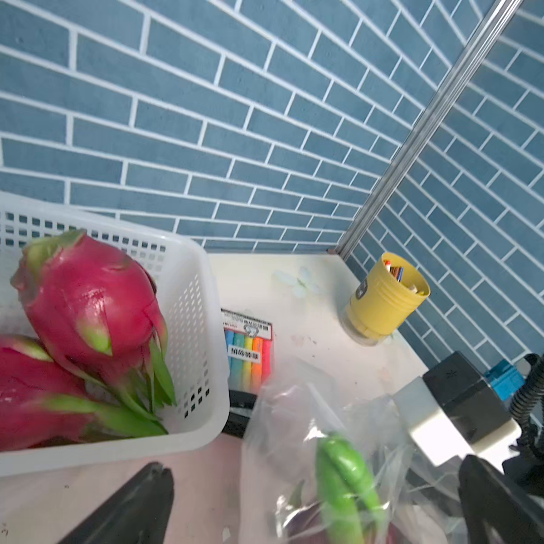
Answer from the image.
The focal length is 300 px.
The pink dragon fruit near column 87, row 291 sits twenty-three centimetres from the camera.
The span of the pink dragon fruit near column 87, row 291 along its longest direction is eighteen centimetres.
